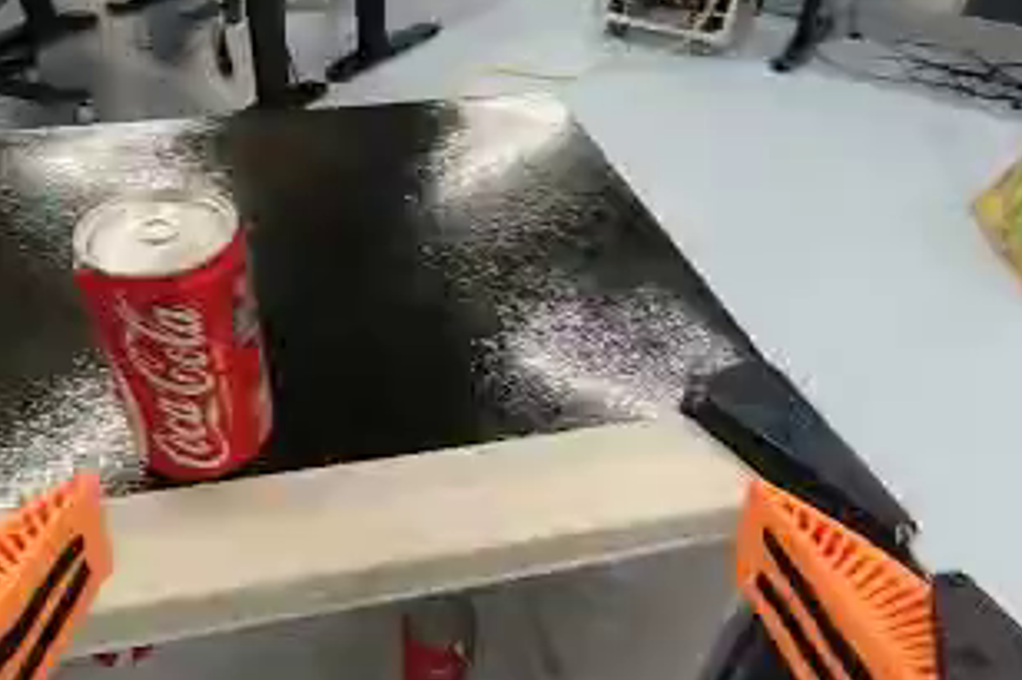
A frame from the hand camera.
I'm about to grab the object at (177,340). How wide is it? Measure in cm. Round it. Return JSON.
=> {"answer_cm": 5}
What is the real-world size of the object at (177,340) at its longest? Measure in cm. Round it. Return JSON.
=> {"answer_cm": 11}
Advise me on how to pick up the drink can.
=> Grip it gently around its sides and keep it upright so it doesn't dent or spill.
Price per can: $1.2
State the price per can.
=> $1.2 per can
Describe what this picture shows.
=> A red Coca-Cola can stands on a shiny black surface with a pale front edge, with orange gripper fingers in the foreground and a light floor with dark furniture legs and cables behind.
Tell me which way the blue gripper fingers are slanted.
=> The gripper fingers are orange, not blue.
